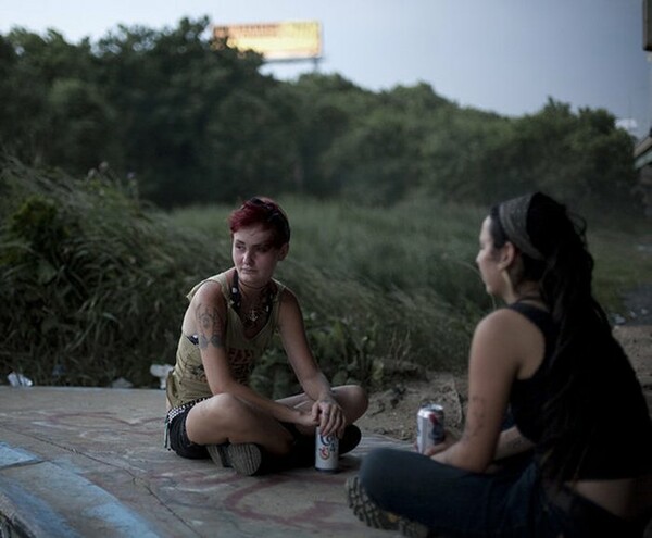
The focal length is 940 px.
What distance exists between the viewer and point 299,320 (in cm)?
378

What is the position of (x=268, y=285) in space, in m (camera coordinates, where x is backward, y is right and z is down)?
(-3.74, -0.23, 0.06)

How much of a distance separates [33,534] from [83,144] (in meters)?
11.2

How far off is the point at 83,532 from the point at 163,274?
4.05m

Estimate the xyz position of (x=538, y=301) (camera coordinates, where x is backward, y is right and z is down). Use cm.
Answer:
(-251, 57, 9)

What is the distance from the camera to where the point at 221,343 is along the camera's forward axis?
3521 millimetres

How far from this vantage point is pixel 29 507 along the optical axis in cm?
321

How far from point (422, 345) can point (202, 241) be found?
2.06m

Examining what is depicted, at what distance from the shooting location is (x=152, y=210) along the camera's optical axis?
823 centimetres

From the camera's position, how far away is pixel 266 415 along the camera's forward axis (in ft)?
11.6

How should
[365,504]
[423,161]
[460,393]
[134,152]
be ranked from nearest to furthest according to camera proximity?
[365,504], [460,393], [423,161], [134,152]

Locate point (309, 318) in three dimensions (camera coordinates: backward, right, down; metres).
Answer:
(-6.13, -0.11, 0.33)

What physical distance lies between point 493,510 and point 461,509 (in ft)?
0.30

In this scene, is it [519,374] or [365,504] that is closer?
[519,374]

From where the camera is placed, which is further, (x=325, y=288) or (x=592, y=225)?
(x=592, y=225)

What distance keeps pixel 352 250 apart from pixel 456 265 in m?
1.65

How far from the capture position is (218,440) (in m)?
3.58

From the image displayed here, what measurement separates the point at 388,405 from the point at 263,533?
2.25m

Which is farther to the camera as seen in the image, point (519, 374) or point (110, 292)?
point (110, 292)

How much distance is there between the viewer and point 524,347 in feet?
8.03

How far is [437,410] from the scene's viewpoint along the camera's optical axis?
2.83 m

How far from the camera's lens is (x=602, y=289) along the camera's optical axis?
784 cm

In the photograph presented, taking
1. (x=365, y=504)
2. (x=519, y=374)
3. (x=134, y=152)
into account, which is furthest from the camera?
(x=134, y=152)
